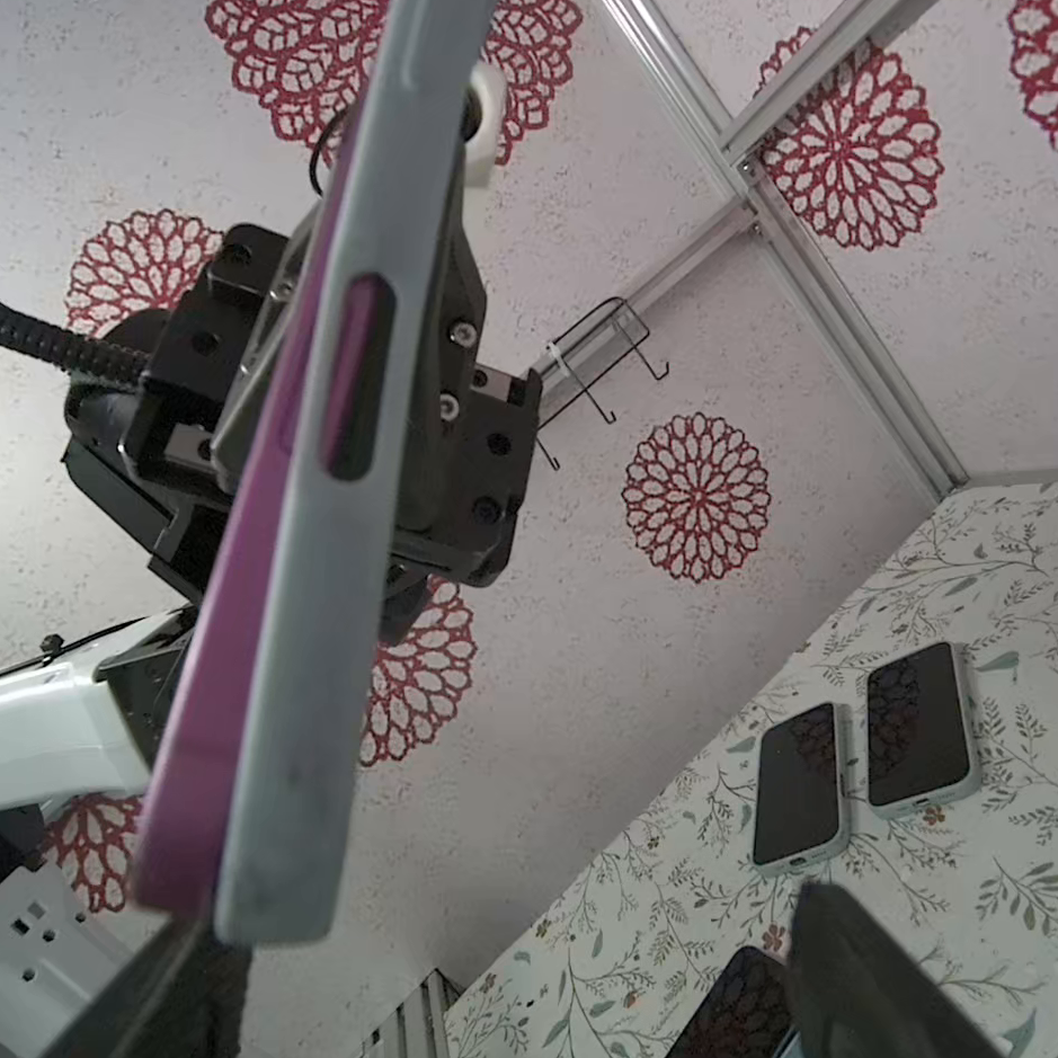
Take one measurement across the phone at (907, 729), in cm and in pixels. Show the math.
Physical span ~ 6.9 cm
Edge pixels: (866, 737), (965, 720)
Span in pixels = sqrt((965 - 866)**2 + (737 - 720)**2) = 100 px
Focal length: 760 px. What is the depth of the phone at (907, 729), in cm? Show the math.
Depth = focal length * physical span / span in pixels = 760 * 6.9 / 100 = 52.4 cm
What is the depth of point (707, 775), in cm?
69.1
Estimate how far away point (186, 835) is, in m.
0.068
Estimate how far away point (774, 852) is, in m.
0.539
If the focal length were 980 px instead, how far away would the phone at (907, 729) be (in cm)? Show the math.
Depth = focal length * physical span / span in pixels = 980 * 6.9 / 100 = 67.6 cm
